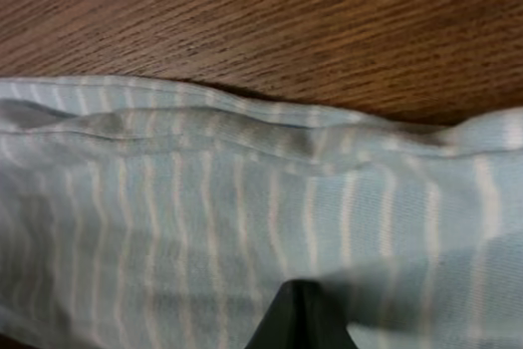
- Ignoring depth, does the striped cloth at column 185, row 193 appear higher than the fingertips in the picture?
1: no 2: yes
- 2
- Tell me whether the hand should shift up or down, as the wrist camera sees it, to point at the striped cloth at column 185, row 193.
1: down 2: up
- 2
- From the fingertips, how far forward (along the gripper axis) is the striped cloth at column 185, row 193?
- 1.9 cm
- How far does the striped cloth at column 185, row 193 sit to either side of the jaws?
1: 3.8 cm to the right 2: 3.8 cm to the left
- 2
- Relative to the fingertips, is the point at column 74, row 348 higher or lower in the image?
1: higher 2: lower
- 2
